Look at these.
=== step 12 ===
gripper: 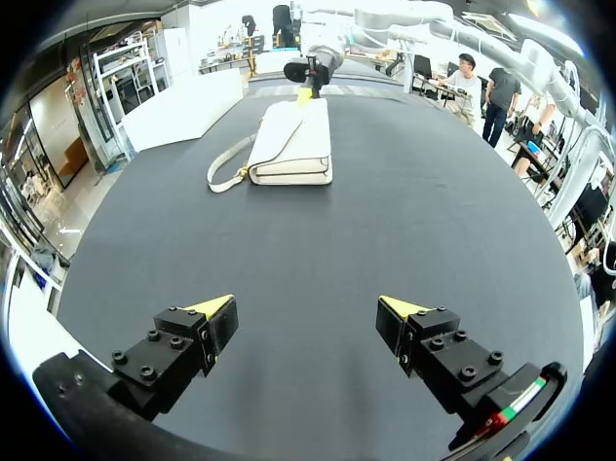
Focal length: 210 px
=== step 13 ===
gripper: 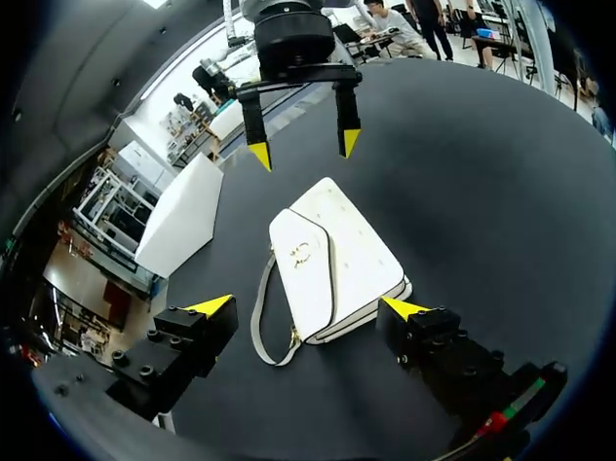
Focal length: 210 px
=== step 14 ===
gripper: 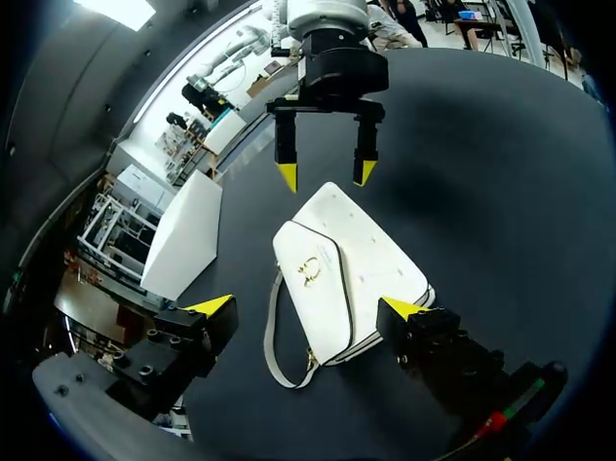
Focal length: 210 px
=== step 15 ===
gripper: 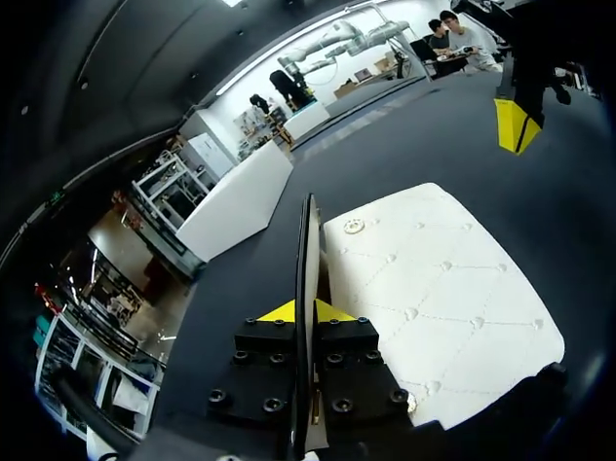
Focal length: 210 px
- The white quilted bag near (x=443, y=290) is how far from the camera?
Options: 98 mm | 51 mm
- 98 mm
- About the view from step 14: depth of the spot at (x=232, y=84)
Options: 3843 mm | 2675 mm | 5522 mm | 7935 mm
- 3843 mm
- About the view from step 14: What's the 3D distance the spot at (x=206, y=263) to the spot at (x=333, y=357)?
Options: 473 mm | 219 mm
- 473 mm
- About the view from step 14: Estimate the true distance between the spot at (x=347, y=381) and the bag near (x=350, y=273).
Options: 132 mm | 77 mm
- 132 mm
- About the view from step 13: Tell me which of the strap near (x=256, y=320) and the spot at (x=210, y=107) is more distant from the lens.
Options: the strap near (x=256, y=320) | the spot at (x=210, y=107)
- the spot at (x=210, y=107)
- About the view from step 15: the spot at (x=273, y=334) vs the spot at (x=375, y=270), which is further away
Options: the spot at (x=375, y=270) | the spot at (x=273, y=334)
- the spot at (x=375, y=270)
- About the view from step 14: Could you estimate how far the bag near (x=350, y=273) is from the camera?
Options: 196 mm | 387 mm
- 196 mm
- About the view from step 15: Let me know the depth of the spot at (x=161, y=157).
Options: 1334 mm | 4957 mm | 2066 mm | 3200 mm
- 3200 mm
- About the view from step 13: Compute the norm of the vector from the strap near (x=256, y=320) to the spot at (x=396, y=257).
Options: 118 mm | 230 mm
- 230 mm
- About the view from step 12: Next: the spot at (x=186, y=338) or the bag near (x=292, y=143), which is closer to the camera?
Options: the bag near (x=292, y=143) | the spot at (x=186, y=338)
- the spot at (x=186, y=338)
